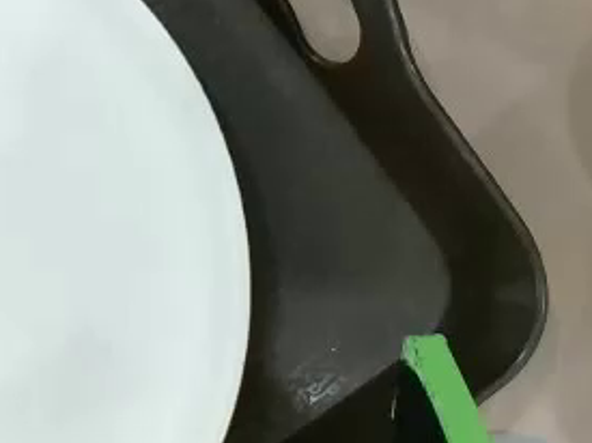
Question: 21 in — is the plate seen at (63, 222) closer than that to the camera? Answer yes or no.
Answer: Yes

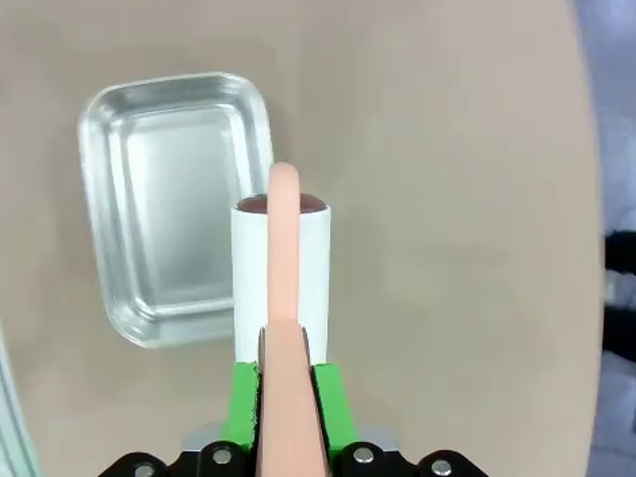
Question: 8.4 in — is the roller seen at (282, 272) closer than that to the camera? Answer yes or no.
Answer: Yes

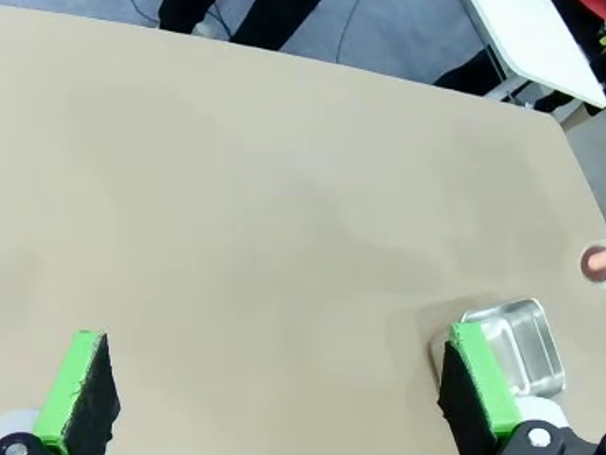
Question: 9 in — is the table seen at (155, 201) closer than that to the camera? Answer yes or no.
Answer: No

